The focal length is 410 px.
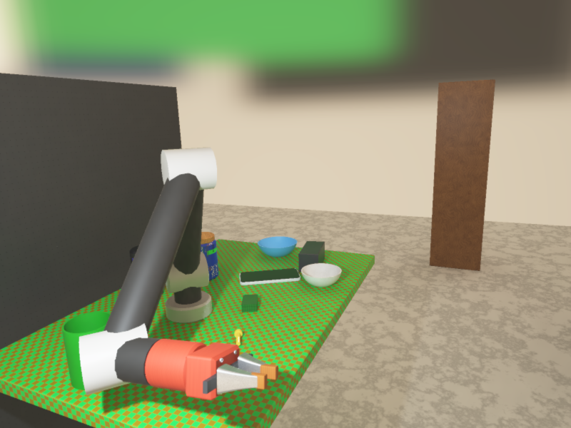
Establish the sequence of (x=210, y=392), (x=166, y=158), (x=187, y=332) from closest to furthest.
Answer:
(x=210, y=392)
(x=166, y=158)
(x=187, y=332)

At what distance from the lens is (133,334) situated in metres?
0.54

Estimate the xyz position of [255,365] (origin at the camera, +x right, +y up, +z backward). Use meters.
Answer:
(-0.036, -0.182, -0.493)

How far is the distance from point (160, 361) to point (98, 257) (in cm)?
75.4

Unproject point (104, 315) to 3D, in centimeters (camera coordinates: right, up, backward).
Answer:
(-31.0, -17.4, -70.2)

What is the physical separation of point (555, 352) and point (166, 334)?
218.7 centimetres

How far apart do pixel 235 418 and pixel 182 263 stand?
33.8 cm

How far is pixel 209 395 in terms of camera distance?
1.516ft

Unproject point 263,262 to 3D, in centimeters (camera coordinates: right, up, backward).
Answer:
(-6.4, -14.2, -120.9)

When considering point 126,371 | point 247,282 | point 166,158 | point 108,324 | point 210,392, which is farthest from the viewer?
point 247,282

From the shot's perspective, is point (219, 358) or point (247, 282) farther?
point (247, 282)

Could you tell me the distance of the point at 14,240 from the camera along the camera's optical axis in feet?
3.05

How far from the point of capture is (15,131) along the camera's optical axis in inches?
36.07

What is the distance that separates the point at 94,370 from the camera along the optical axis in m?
0.51

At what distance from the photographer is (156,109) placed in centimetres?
132.2

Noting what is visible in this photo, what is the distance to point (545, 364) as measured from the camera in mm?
2064

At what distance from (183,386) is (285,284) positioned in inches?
22.38

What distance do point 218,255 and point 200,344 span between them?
0.78m

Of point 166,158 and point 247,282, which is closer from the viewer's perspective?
point 166,158

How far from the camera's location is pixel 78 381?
0.65 meters

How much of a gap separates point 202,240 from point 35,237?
1.276 feet

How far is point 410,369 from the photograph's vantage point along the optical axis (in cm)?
206.0

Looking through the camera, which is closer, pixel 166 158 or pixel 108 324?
pixel 108 324
